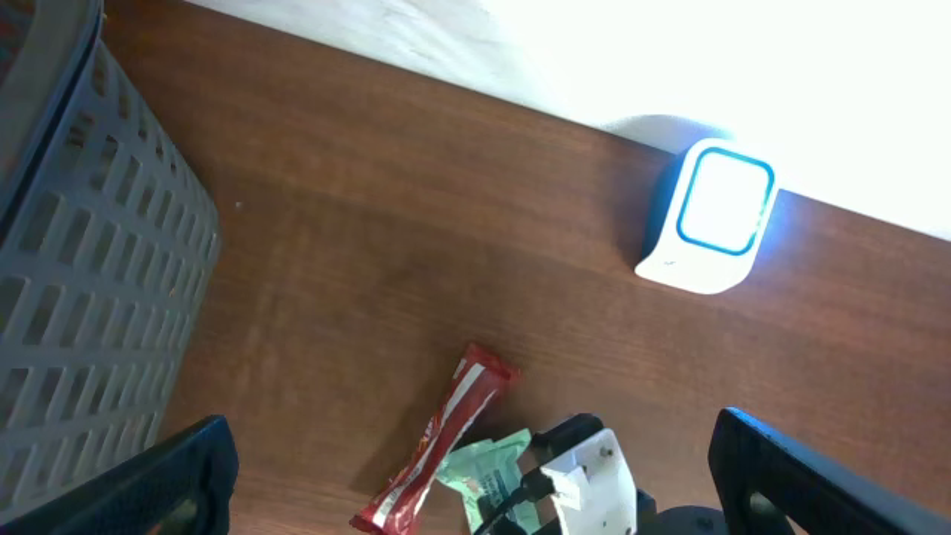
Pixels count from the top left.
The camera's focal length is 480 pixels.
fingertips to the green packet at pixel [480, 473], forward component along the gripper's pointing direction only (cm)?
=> 20.5 cm
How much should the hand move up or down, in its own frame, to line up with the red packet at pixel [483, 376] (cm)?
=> down 21.0 cm
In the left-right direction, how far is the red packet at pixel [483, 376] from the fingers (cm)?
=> right 0.6 cm
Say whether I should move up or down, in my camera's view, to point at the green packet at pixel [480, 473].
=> down
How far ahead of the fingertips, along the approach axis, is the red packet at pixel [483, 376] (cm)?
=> 28.3 cm
